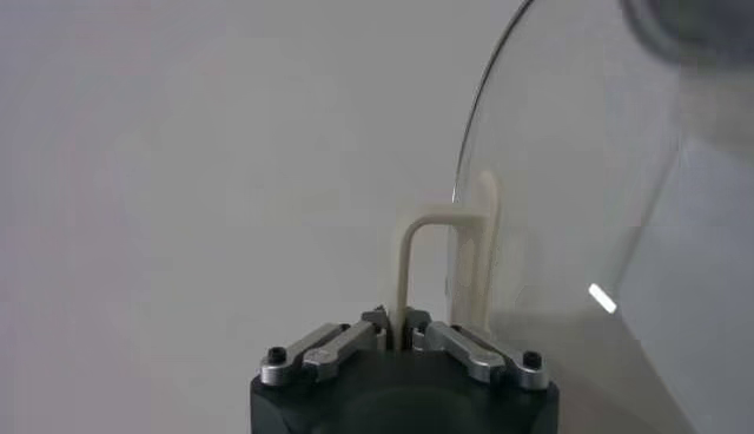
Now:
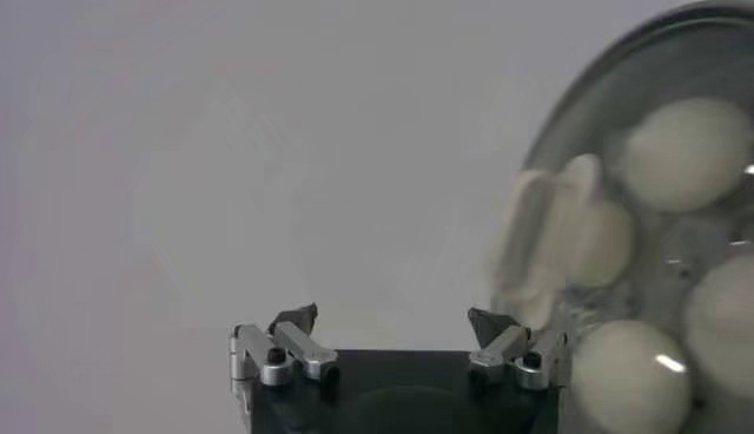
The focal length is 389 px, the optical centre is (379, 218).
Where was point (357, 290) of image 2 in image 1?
[404, 102]
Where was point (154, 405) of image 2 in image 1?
[245, 274]
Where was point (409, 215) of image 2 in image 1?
out of view
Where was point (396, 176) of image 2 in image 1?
out of view
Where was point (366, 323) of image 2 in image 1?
[426, 139]
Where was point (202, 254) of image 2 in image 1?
[226, 110]
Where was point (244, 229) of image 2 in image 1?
[258, 66]
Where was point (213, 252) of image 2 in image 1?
[237, 104]
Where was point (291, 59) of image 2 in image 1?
out of view
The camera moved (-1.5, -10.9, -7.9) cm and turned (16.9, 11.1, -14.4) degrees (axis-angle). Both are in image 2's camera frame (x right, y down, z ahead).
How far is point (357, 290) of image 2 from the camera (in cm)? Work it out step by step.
Match in image 1: (404, 102)
Lens distortion: small
Corrected for the turn = (404, 102) rotated by (-16.9, -11.1, 14.4) degrees = (342, 219)
Parallax in y = 219 - 290 = -71 px
Pixels from centre = 219 - 218 = 1 px
Depth = (focal length * move down - pixels from centre * move ahead) / parallax = (389 * (-10.9) - 1 * (-7.9)) / (-71) = (-4240.1 - (-7.9)) / (-71) = -4232.2 / (-71) = 59.6 cm
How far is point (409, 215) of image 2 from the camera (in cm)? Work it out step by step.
Match in image 1: out of view, so can't triangulate
Depth by eye ≈ 57.2 cm
